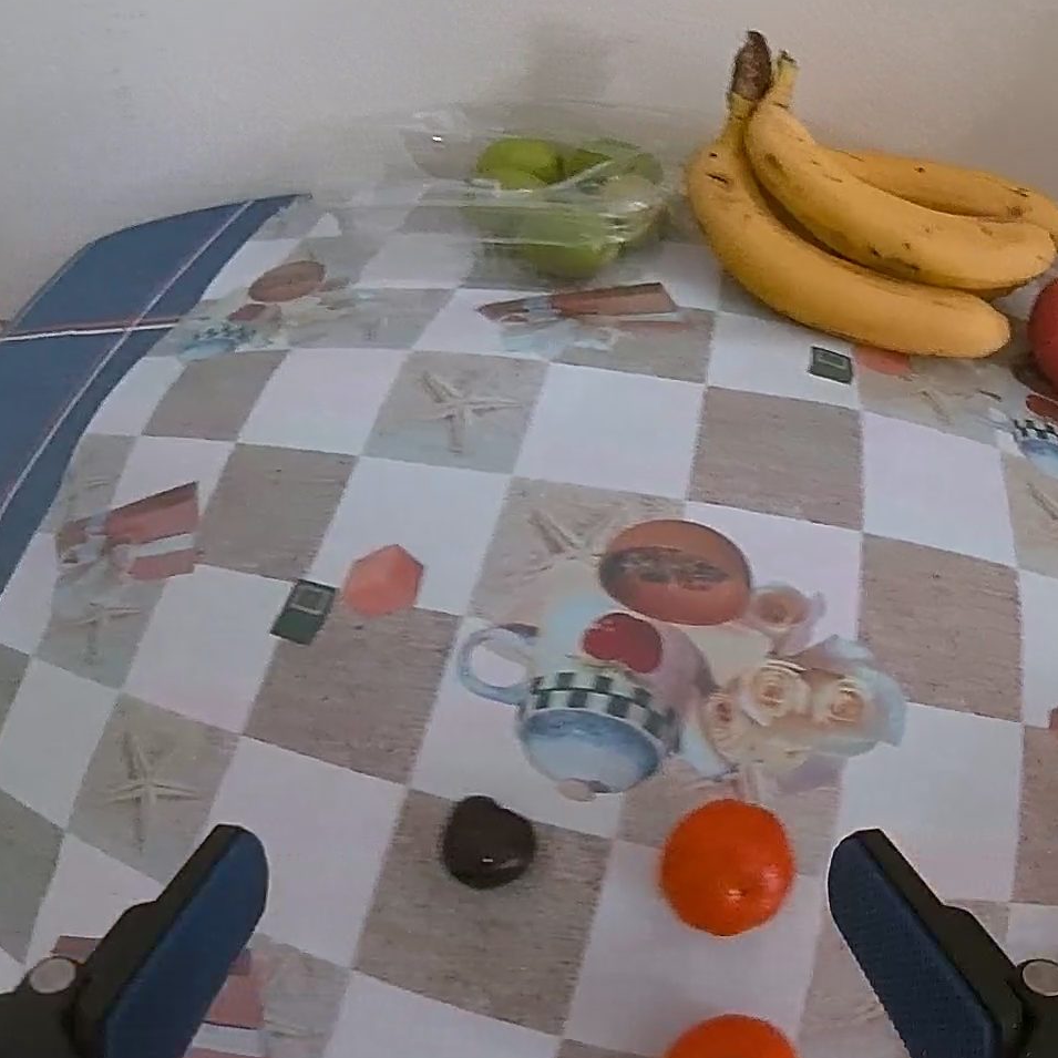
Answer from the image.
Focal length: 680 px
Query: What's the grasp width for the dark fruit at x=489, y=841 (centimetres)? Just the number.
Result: 2.7
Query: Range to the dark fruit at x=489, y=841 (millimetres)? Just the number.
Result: 183
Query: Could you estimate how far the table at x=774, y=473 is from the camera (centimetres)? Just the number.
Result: 24.8
